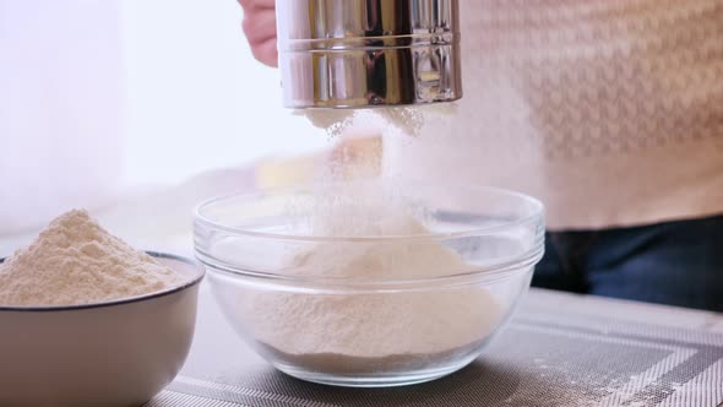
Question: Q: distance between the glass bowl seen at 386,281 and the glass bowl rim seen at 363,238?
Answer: Around 2.9 centimetres.

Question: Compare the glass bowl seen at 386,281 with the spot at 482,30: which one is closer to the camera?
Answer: The glass bowl seen at 386,281.

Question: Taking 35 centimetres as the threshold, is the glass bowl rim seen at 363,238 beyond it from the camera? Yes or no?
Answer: Yes.

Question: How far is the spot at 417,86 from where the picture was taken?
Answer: Around 73.3 centimetres.

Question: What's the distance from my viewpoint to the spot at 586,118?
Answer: Around 102.7 centimetres.

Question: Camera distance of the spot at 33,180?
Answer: Around 107.8 centimetres.

